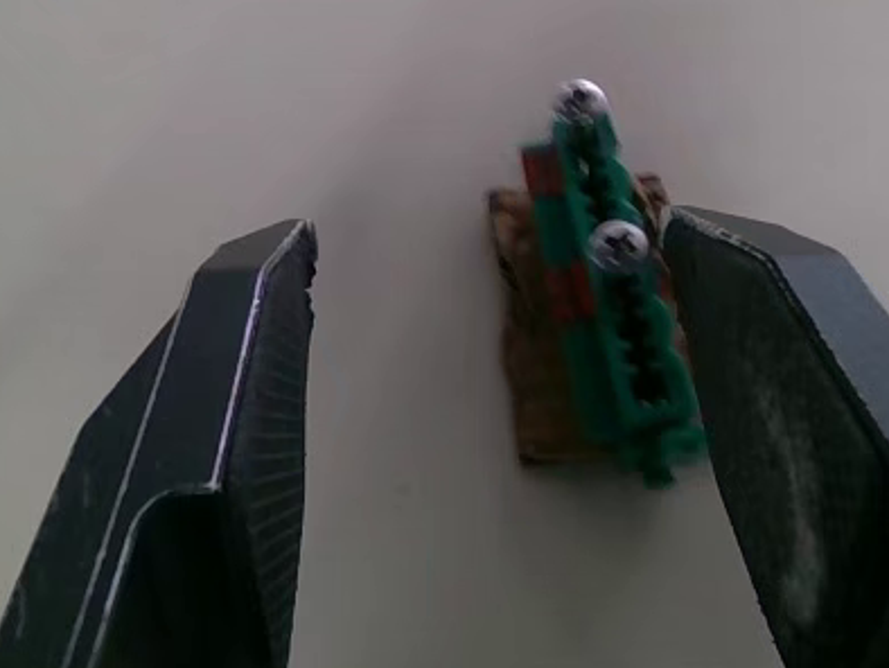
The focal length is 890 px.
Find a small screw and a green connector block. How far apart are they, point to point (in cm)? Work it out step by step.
Small screw: at (619, 242), depth ≈ 11.0 cm
Green connector block: at (628, 371), depth ≈ 10.2 cm
Offset in the image plane ≈ 1.5 cm
Depth offset = 11.0 - 10.2 = 0.8 cm
Total distance = √(offset in the image plane² + depth offset²) = √(1.5² + 0.8²) = 1.7 cm
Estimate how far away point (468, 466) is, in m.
0.106
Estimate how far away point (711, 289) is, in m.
0.096
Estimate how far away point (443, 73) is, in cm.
14.2
